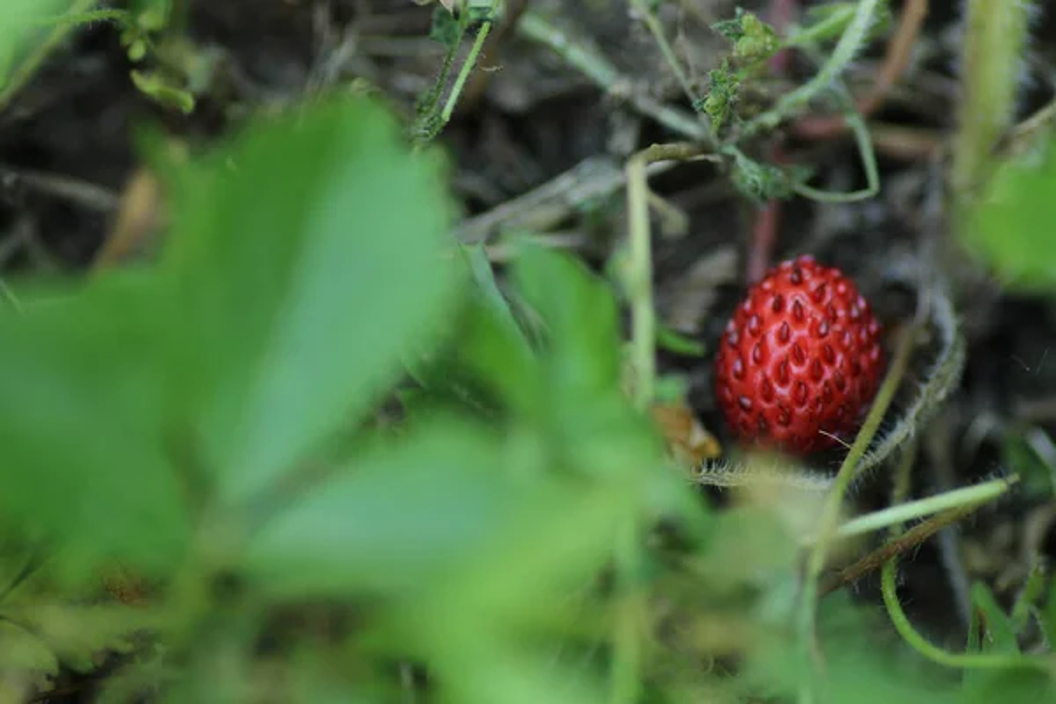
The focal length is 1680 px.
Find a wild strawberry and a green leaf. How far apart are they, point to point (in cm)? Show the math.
Wild strawberry: at (799, 359), depth ≈ 12.4 cm
Green leaf: at (303, 278), depth ≈ 7.9 cm
Gap in the image plane ≈ 3.1 cm
Depth gap = 12.4 - 7.9 = 4.5 cm
Straight-line distance = √(gap in the image plane² + depth gap²) = √(3.1² + 4.5²) = 5.5 cm
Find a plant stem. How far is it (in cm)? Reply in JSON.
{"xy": [842, 491], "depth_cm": 10.6}
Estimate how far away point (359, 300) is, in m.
0.08
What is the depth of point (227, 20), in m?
0.15
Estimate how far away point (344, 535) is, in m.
0.08
